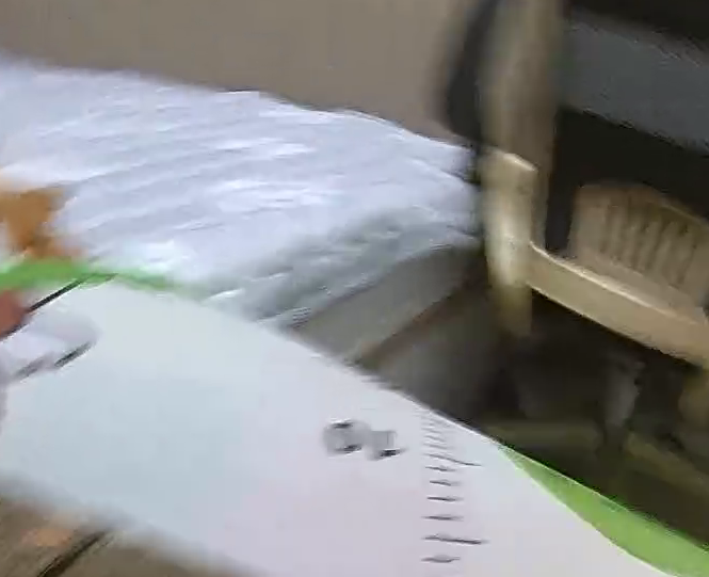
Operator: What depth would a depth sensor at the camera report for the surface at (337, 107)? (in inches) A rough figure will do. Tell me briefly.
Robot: The camera sees the surface at (337, 107) at a depth of 55 in.
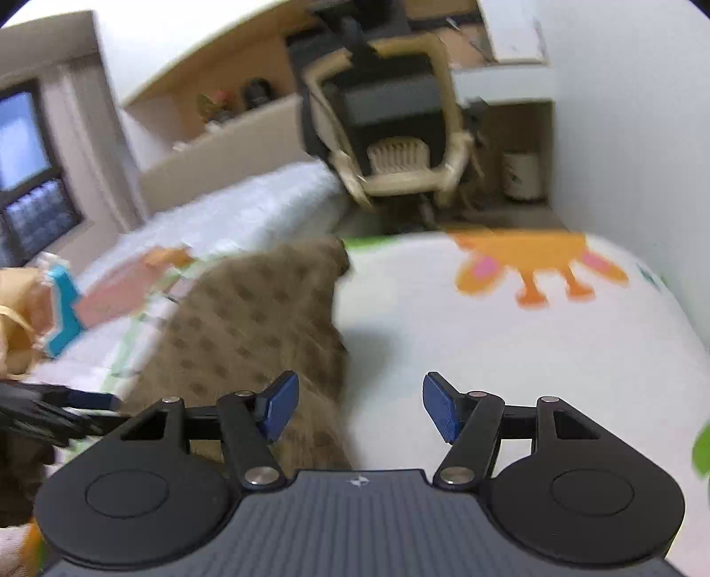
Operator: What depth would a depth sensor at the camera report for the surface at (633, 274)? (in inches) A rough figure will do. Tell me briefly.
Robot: The camera sees the surface at (633, 274) at a depth of 10 in.
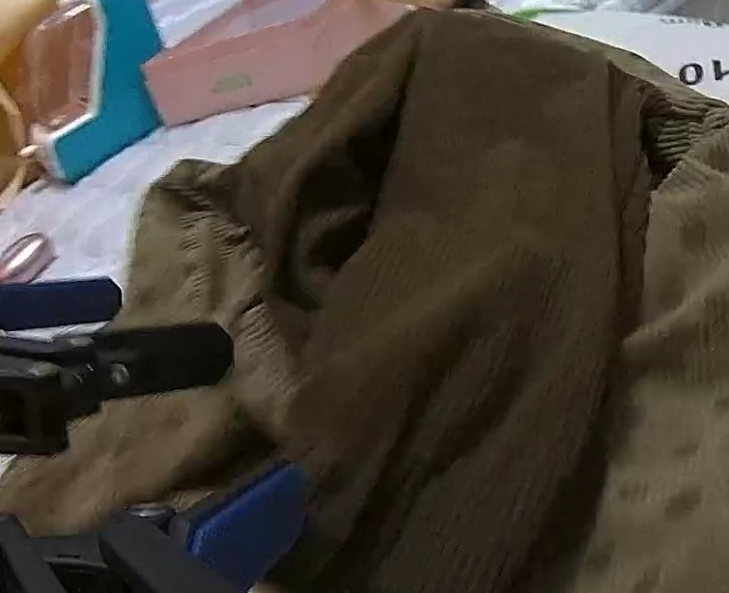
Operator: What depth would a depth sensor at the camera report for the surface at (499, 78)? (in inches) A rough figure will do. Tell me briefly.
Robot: The camera sees the surface at (499, 78) at a depth of 12 in.
